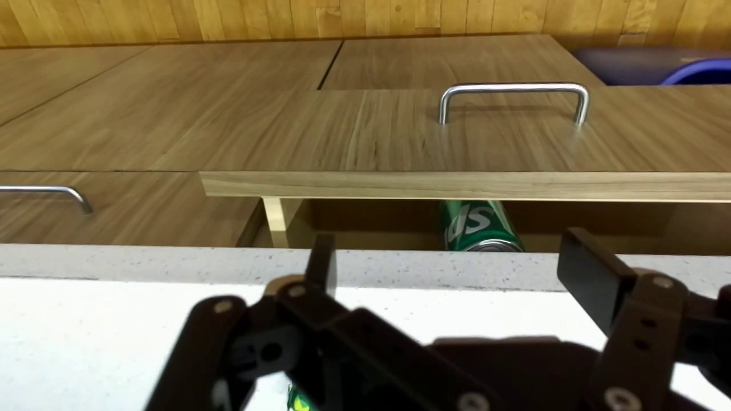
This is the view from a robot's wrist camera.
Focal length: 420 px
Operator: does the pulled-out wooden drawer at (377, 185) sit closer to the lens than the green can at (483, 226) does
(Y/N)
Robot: Y
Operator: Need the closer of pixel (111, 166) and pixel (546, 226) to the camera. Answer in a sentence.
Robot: Pixel (546, 226) is in front.
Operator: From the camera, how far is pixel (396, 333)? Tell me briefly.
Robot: About 9.2 cm from the camera.
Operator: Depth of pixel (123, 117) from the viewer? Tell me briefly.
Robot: 58.3 cm, roughly.
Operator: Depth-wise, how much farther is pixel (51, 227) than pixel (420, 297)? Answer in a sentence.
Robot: My estimate is 11.5 cm.
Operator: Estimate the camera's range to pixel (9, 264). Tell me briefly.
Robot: Roughly 29.8 cm from the viewpoint.
